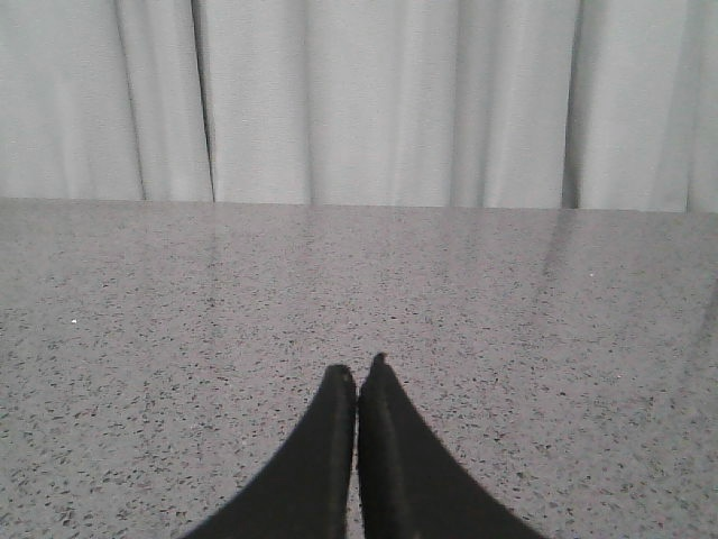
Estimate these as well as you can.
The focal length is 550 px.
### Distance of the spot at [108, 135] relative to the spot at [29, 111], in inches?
2.9 inches

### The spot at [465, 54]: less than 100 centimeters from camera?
Yes

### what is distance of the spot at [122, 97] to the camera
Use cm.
54.4 centimeters

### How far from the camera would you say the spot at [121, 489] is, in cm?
22.3 centimeters

